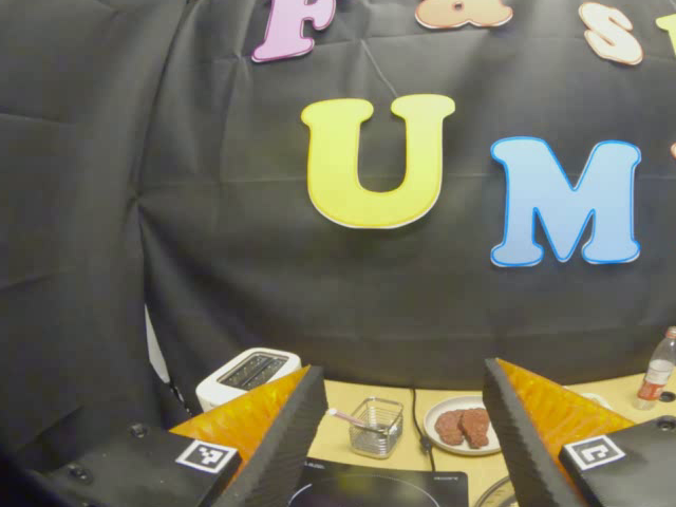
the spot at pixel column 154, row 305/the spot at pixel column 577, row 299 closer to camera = the spot at pixel column 577, row 299
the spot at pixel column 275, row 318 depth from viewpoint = 840 mm
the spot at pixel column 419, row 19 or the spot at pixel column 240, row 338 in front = the spot at pixel column 419, row 19
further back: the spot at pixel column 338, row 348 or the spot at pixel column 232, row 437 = the spot at pixel column 338, row 348
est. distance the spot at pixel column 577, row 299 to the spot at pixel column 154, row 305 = 1160 mm
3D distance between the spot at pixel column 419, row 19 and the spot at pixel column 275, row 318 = 942 mm
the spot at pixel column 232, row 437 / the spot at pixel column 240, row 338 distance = 852 mm
